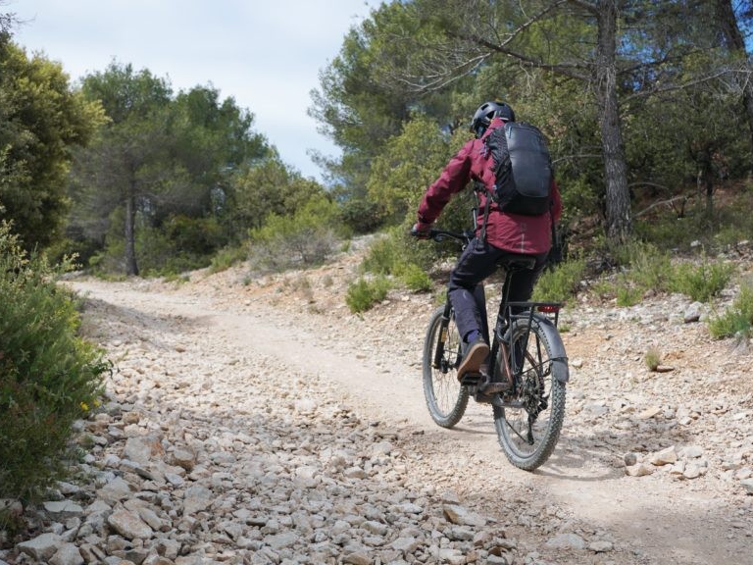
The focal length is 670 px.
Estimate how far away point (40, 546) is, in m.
2.598
